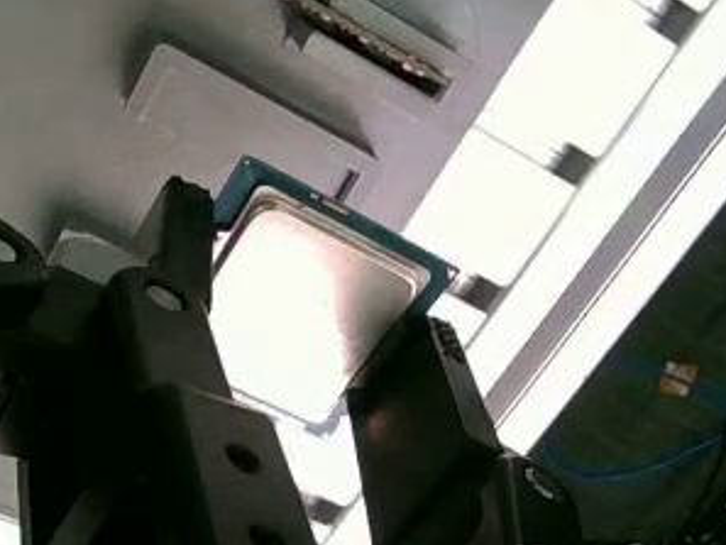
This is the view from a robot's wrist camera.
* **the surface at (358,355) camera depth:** 155 mm
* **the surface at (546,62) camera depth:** 244 mm
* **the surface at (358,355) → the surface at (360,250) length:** 18 mm
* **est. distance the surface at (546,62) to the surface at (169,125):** 92 mm
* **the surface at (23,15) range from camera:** 211 mm
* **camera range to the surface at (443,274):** 153 mm
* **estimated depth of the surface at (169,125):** 217 mm
